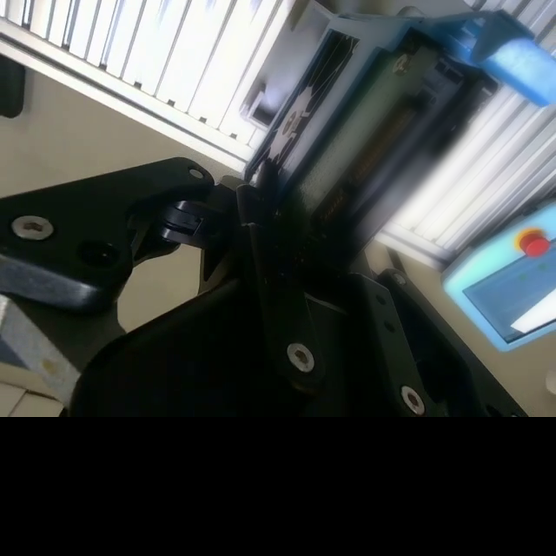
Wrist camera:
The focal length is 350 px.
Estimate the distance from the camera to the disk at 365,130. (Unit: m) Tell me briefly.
Estimated at 0.102 m.

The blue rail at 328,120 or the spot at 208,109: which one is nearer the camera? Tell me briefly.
The blue rail at 328,120, by the look of it.

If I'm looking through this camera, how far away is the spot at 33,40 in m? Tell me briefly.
It's about 0.368 m away.

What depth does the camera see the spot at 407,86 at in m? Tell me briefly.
I'd estimate 0.092 m.

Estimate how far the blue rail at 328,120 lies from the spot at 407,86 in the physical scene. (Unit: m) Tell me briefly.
0.032 m

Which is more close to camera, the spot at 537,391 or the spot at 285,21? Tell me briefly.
The spot at 285,21 is nearer the lens.

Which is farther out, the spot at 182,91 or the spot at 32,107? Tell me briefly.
The more distant is the spot at 32,107.

